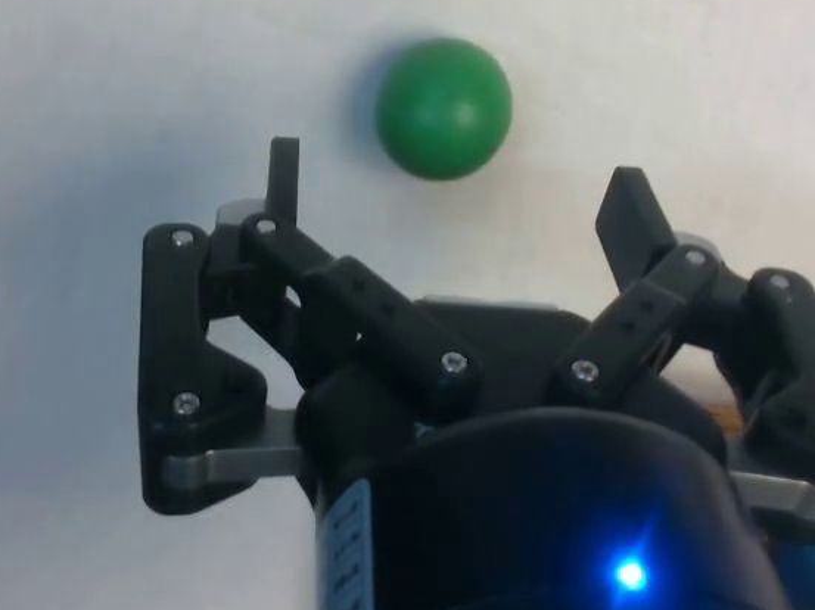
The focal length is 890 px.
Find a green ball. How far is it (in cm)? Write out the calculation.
Position in the image: (442, 105)
Opposite edges: (444, 37), (444, 180)
Apparent size = 180 - 37 = 143 px
Physical size ~ 4.3 cm
Distance from the camera = focal length * physical size / apparent size = 890 * 4.3 / 143 = 26.8 cm
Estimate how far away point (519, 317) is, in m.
0.157
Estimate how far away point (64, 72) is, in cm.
29.9
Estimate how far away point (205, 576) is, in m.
0.426
